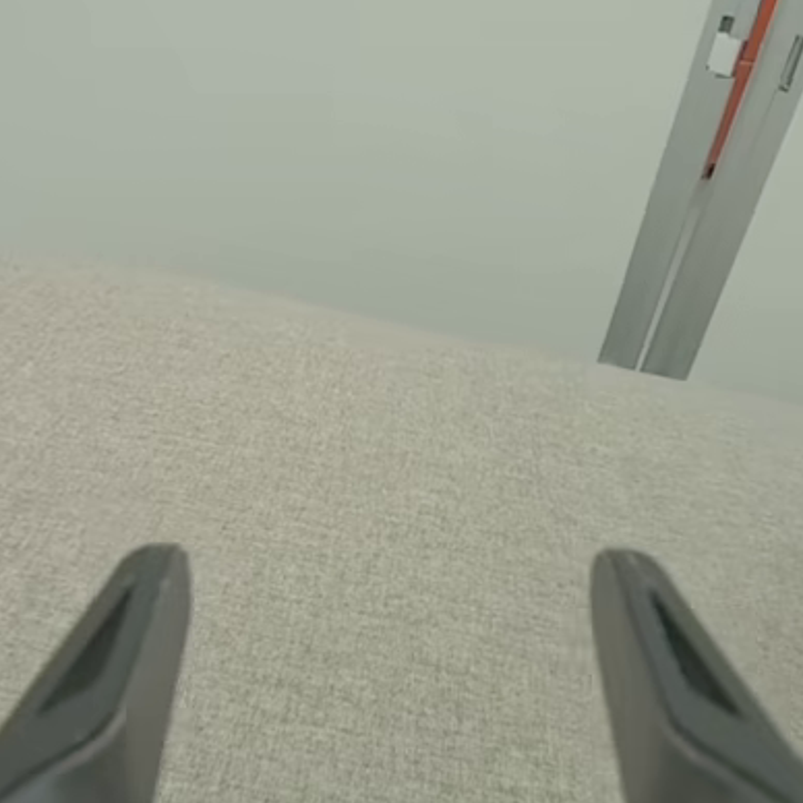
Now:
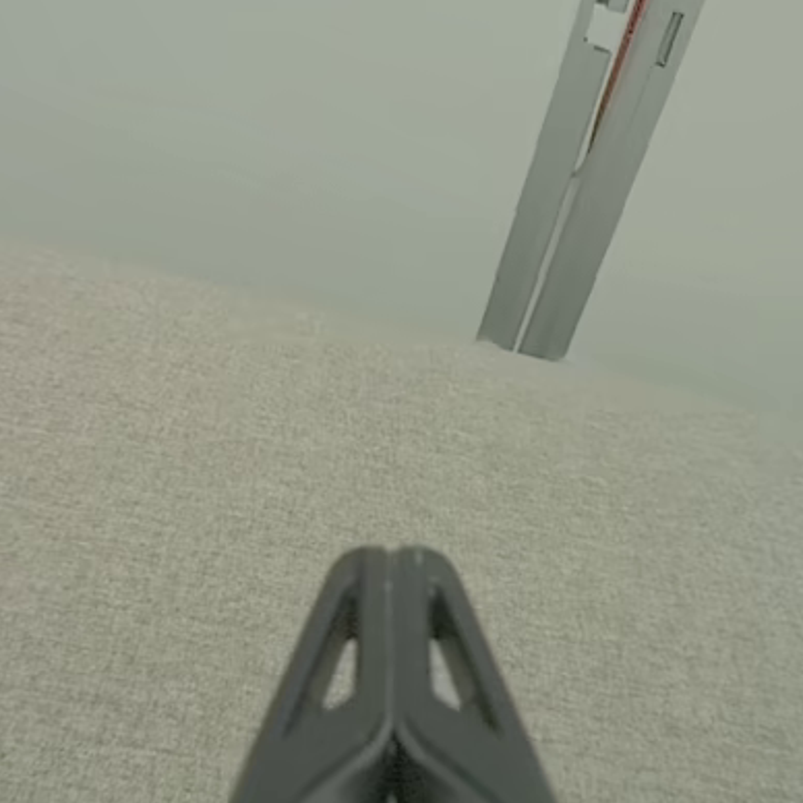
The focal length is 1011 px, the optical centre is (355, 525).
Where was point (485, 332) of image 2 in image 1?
[606, 354]
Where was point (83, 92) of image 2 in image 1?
[221, 135]
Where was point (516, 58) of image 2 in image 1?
[638, 88]
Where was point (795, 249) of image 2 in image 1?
out of view
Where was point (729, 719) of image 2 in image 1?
out of view
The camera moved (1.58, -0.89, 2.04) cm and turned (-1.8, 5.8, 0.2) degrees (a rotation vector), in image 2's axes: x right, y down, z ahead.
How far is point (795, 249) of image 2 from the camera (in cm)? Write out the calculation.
In image 1: out of view, so can't triangulate
Depth by eye ≈ 75.8 cm
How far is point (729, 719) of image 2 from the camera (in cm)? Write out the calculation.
In image 1: out of view, so can't triangulate
Depth by eye ≈ 28.3 cm
